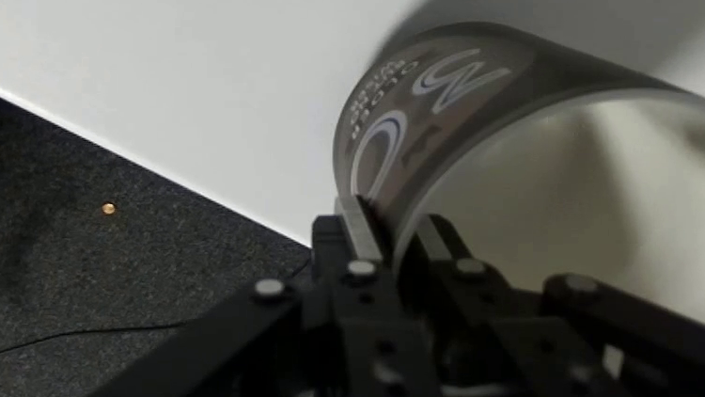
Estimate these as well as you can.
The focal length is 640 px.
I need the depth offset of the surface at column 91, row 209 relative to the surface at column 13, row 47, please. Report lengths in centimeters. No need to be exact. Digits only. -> 98
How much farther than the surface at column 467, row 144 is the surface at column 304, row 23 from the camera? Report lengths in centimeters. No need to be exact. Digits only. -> 7
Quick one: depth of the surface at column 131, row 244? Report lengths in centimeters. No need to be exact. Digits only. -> 123
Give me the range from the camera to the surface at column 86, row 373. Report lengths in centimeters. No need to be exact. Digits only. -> 134
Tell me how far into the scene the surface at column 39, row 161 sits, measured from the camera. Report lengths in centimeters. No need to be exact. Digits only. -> 110
